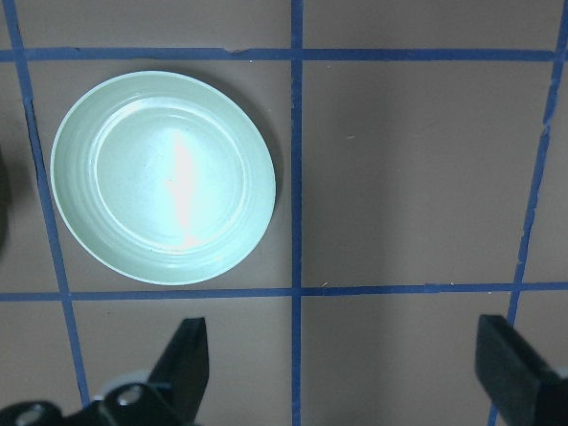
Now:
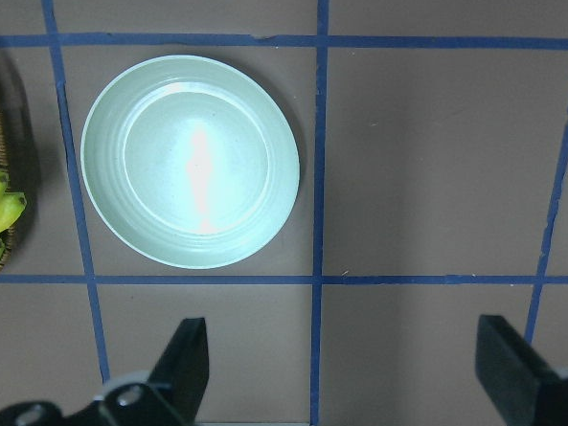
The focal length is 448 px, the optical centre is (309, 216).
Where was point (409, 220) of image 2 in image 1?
[387, 231]
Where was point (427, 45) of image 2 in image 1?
[402, 57]
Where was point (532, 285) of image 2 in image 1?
[509, 292]
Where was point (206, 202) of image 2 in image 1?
[182, 217]
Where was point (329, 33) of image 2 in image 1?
[304, 46]
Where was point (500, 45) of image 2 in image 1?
[475, 57]
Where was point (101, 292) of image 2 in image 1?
[76, 309]
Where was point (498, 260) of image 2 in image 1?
[476, 269]
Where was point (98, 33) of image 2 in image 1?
[65, 48]
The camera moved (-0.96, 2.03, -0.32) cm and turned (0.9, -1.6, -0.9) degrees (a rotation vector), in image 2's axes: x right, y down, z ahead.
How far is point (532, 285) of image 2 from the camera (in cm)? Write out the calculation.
In image 1: (509, 292)
Lens distortion: small
Corrected for the turn = (509, 292) rotated by (-0.9, 1.6, 0.9) degrees = (523, 304)
Shift in y = 304 - 285 = 19 px
Pixels from centre = 304 - 216 = 88 px
Depth = (focal length · move down - pixels from centre · move ahead) / shift = (448 · 2.03 - 88 · (-0.32)) / 19 = (909.44 - (-28.16)) / 19 = 937.6 / 19 = 49.3 cm
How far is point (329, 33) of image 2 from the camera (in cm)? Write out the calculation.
In image 1: (304, 46)
Lens distortion: small
Corrected for the turn = (304, 46) rotated by (-0.9, 1.6, 0.9) degrees = (319, 54)
Shift in y = 54 - 33 = 21 px
Pixels from centre = 54 - 216 = -162 px
Depth = (focal length · move down - pixels from centre · move ahead) / shift = (448 · 2.03 - (-162) · (-0.32)) / 21 = (909.44 - 51.84) / 21 = 857.6 / 21 = 40.8 cm
